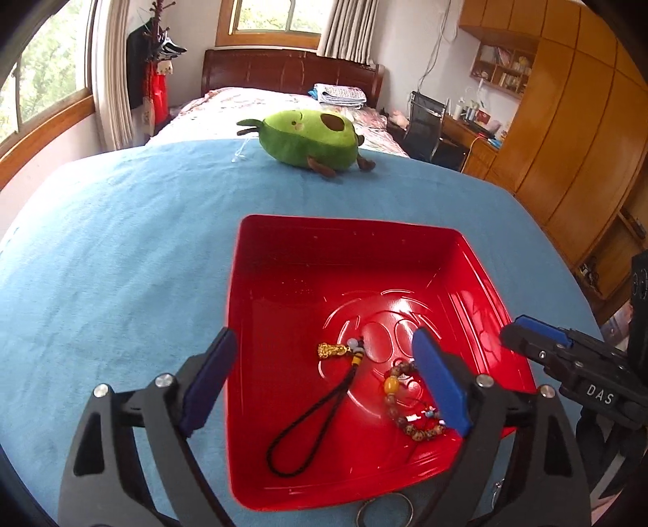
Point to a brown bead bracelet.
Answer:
[391,385]

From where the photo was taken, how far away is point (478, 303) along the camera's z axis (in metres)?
0.238

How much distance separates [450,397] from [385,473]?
14.7cm

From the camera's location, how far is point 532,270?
0.372m

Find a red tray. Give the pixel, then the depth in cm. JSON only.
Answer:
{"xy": [344, 243], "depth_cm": 26.0}

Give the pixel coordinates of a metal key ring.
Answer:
(384, 513)

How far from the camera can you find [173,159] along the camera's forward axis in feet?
1.295

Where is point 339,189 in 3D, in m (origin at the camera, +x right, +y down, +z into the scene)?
(0.024, -0.125, 0.395)

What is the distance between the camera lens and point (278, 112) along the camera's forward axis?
36.3 cm

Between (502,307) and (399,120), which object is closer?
(502,307)

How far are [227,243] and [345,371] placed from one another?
19.2 centimetres

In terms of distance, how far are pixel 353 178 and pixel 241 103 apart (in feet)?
6.062

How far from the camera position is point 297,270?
0.269 metres

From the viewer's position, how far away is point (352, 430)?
0.172 meters

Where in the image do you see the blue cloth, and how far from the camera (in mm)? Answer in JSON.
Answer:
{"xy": [121, 263], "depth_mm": 225}

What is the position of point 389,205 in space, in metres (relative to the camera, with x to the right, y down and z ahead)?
(0.104, -0.099, 0.391)

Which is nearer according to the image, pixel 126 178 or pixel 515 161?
pixel 126 178

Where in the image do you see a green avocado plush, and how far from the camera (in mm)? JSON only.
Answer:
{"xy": [312, 138], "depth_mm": 371}

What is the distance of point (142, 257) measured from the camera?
0.239m

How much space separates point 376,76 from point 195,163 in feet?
8.153

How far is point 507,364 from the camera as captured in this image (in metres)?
0.184

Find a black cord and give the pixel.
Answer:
(332, 350)

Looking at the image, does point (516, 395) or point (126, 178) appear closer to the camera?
point (516, 395)
